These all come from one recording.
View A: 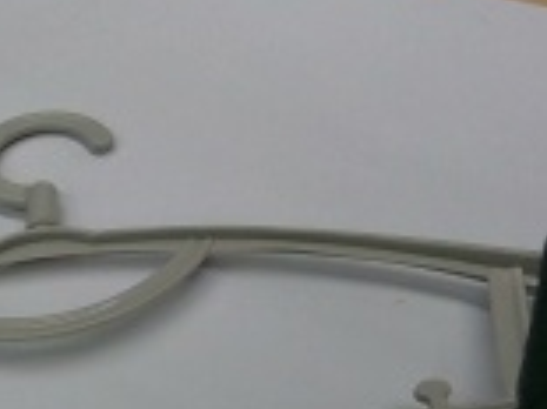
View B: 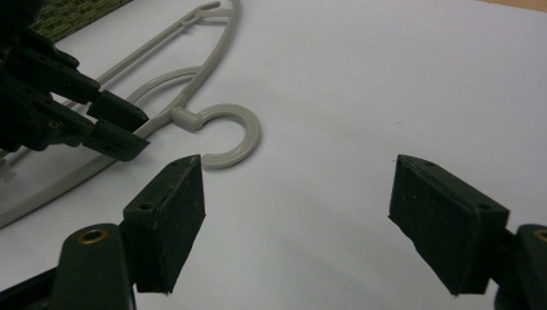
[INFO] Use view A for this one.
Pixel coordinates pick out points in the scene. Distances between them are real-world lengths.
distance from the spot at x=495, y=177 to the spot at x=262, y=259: 10 centimetres
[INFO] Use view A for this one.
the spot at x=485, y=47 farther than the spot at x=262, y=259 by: 11 centimetres
